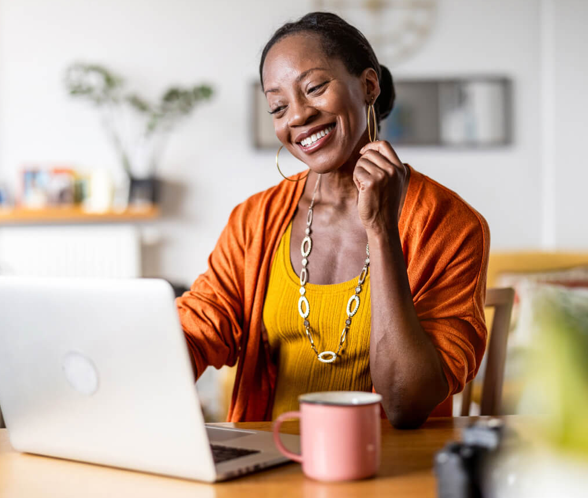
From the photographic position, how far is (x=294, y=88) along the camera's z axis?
133cm

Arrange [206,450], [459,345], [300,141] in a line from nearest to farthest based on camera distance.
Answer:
[206,450] → [459,345] → [300,141]

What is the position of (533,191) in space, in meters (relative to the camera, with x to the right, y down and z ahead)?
(1.34, -0.32, 4.26)

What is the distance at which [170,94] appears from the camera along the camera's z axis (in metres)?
3.94

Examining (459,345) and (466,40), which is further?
(466,40)

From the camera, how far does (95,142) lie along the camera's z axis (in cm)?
411

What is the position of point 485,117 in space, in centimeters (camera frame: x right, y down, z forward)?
(105, -72, 419)

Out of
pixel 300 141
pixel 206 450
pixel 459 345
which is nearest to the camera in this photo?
pixel 206 450

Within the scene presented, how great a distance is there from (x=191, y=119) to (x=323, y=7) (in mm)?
946

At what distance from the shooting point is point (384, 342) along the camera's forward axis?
108 cm

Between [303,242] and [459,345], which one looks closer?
[459,345]

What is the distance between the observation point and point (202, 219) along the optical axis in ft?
13.8

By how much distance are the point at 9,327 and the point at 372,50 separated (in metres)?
0.86

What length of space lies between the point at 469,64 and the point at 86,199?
87.3 inches

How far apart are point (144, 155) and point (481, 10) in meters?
2.02

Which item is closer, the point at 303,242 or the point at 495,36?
the point at 303,242

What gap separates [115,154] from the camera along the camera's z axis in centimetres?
412

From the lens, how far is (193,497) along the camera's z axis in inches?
28.7

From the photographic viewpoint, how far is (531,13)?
4.21 m

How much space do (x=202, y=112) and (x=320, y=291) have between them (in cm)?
294

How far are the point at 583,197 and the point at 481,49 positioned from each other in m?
0.99

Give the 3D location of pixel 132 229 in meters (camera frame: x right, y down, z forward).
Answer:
(-0.88, -0.11, 4.13)

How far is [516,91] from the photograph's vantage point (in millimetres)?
4221
